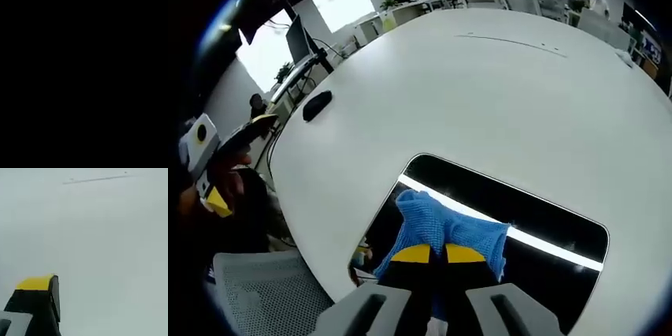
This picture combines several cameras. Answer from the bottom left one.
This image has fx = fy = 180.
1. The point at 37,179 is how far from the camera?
About 679 millimetres.
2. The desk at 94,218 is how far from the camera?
About 436 millimetres.
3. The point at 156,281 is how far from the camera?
About 275 millimetres.
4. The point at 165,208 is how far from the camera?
About 446 millimetres.
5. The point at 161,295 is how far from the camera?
About 255 millimetres.
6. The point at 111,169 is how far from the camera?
About 731 millimetres.
